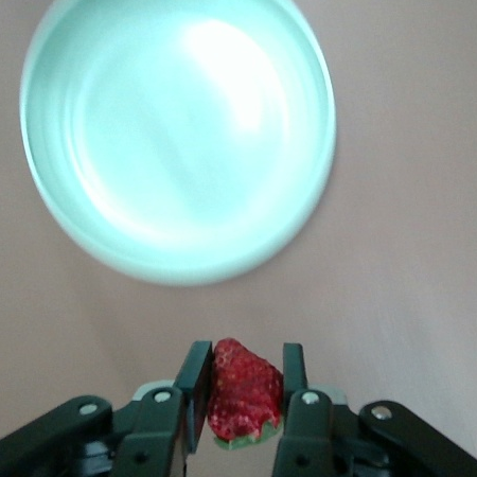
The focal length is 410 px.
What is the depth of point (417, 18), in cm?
26.5
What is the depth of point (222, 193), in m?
0.279
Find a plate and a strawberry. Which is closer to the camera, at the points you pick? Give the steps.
Plate: pixel (176, 122), depth ~ 27.6 cm
Strawberry: pixel (243, 391), depth ~ 14.1 cm
Depths: 14.1 < 27.6
Closer to the camera: strawberry
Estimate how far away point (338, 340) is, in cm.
29.3
